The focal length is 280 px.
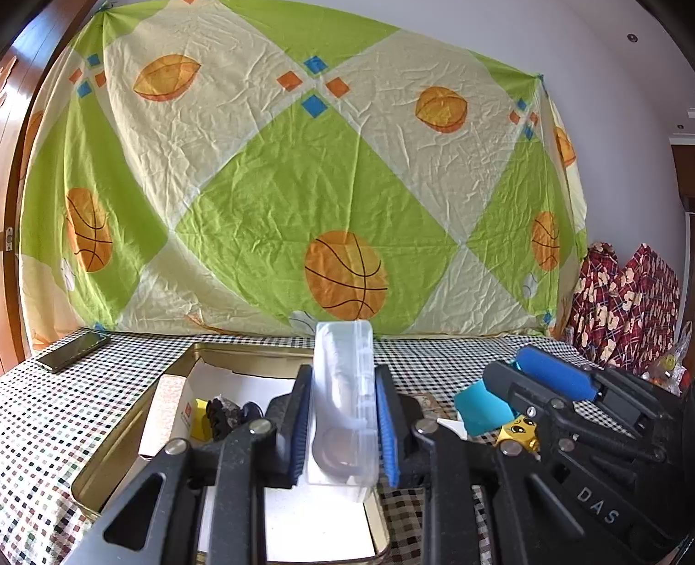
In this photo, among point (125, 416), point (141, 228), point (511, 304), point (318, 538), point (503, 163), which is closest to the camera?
point (318, 538)

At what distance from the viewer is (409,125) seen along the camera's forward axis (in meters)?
0.481

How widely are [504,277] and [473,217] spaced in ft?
0.550

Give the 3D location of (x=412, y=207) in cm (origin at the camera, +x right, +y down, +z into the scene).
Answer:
(12.2, -14.1, 50.5)

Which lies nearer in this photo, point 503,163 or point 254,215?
point 254,215

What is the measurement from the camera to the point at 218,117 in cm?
38.8

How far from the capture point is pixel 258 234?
1.458ft

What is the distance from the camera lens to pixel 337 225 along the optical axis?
18.68 inches

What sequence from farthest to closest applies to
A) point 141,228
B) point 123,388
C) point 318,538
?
point 141,228 → point 123,388 → point 318,538

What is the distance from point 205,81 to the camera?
0.367 meters

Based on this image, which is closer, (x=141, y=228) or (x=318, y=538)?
(x=318, y=538)

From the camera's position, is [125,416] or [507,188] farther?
[507,188]

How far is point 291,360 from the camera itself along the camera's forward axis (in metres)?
0.355

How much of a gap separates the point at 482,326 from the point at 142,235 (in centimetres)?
72.7

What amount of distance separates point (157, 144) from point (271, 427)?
20.19 inches

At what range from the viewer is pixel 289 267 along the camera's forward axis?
18.32 inches

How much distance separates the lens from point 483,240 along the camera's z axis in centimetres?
55.7

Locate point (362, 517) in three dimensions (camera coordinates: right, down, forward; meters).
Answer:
(0.011, 0.167, 0.148)

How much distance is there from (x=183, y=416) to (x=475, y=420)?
21.1 centimetres

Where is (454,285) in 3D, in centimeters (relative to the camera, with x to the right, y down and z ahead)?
(22.3, 0.4, 55.3)

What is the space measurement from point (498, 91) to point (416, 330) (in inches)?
25.65

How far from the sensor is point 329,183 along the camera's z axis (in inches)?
18.10

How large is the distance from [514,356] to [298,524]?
1.705 feet
